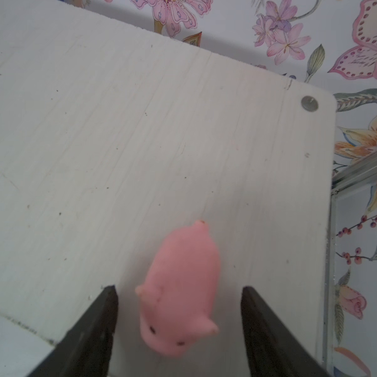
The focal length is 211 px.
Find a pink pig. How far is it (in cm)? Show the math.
Position in the image: (182, 286)
Edge pixels: (137, 286), (217, 289)
Apparent size = √((217 − 137)² + (289 − 286)²) = 80 px
Real size ≈ 3.1 cm
Distance from the camera = focal length × real size ÷ apparent size = 211 × 3.1 ÷ 80 = 8.2 cm
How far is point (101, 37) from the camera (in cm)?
17.0
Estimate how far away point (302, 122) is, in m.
0.146
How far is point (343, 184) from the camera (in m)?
0.519
